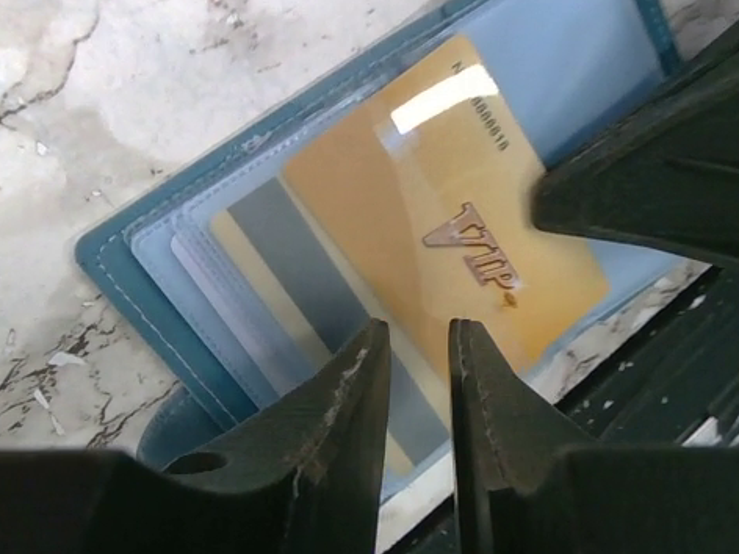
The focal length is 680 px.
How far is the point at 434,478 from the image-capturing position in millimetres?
200

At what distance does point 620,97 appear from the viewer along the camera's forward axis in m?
0.178

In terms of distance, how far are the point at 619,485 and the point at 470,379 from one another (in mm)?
74

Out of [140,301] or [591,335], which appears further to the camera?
[591,335]

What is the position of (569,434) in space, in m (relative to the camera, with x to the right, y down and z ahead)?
(0.025, 0.020, 0.084)

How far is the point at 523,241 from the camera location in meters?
0.177

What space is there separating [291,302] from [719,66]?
111mm

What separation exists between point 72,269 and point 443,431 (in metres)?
0.101

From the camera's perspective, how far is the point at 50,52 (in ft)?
0.469

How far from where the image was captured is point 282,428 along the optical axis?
0.290ft

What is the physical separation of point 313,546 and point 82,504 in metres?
0.039

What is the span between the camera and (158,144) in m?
0.153

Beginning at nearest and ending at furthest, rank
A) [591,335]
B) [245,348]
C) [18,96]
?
1. [18,96]
2. [245,348]
3. [591,335]

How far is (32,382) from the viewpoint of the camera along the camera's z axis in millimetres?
157

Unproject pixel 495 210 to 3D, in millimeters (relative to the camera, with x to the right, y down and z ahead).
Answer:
(33, -17, 172)

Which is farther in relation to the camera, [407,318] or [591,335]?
[591,335]

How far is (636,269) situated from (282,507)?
0.164m

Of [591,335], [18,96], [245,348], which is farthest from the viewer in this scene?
[591,335]

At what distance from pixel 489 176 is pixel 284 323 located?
62mm

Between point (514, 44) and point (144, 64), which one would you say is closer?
point (144, 64)

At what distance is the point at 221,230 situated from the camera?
0.507 ft

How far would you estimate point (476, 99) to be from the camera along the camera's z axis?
16.5 centimetres

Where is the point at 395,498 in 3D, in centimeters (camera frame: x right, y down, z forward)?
(0.8, 6.3, 19.6)
